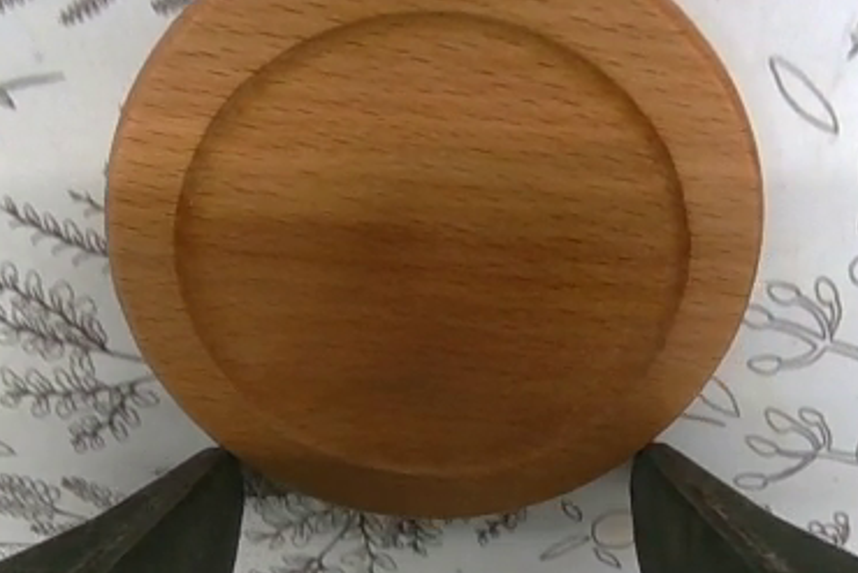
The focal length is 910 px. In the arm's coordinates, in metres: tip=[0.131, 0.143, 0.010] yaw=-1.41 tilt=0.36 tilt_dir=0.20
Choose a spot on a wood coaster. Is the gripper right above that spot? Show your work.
Wood coaster: at (434, 189)
Spot straight below the gripper: (435, 465)
Error right in the image ≈ 0.001 m
Error up in the image ≈ 0.049 m
Image right, in the arm's axes = (cos(yaw), sin(yaw)) = (cos(-1.41), sin(-1.41)) = (0.160, -0.987)
Image up, in the arm's axes = (-sin(yaw), cos(yaw)) = (0.987, 0.160)
Move = error right · image right + error up · image up = 0.001 · (0.160, -0.987) + 0.049 · (0.987, 0.160) = (0.049, 0.007) m
Goal = tip + move = (0.131, 0.143) + (0.049, 0.007) = (0.180, 0.150) m
Length of the move = √(0.049² + 0.007²) = 0.049 m
Lined up (within 0.02 m)? 0.049 ≥ 0.02, so no
